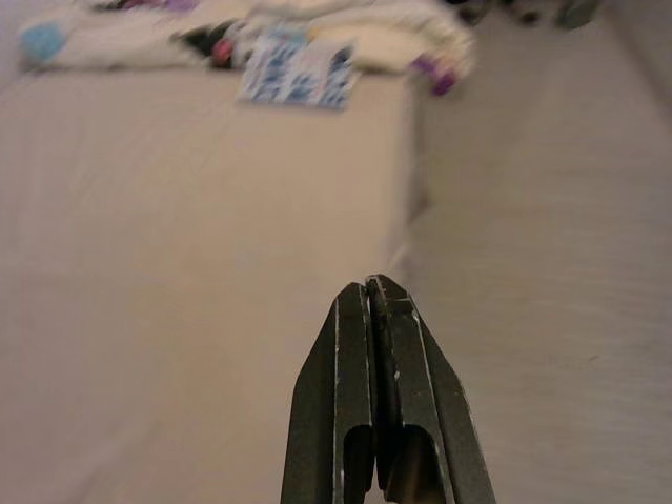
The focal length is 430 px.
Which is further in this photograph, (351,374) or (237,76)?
(237,76)

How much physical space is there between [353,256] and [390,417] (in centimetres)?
51.6

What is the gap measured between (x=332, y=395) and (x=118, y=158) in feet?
2.683

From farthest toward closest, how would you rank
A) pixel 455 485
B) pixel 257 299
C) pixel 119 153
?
pixel 119 153 → pixel 257 299 → pixel 455 485

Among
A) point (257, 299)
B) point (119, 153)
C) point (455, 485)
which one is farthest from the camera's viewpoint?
point (119, 153)

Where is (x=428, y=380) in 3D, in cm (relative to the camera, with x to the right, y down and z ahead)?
(1.6, 2.2, 7.5)

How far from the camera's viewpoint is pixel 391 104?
826 millimetres

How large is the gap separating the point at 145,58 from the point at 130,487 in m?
0.862

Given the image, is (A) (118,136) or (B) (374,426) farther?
(A) (118,136)

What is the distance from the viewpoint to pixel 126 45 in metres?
0.944

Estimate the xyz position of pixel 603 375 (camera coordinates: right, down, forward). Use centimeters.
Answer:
(57.6, 26.5, 92.1)

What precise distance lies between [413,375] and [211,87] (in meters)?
0.904

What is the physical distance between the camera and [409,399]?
0.071 m

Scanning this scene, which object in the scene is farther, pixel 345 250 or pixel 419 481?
pixel 345 250

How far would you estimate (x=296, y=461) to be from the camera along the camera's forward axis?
6.6 cm

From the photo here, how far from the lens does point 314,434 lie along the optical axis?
0.068 m

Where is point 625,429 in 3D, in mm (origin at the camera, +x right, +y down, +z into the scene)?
(578, 355, 855)

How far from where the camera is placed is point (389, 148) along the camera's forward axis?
753 millimetres

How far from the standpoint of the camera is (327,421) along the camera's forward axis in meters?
0.069

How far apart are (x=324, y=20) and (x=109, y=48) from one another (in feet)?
1.564

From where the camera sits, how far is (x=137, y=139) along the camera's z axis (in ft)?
2.593

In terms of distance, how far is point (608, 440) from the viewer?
0.844 metres
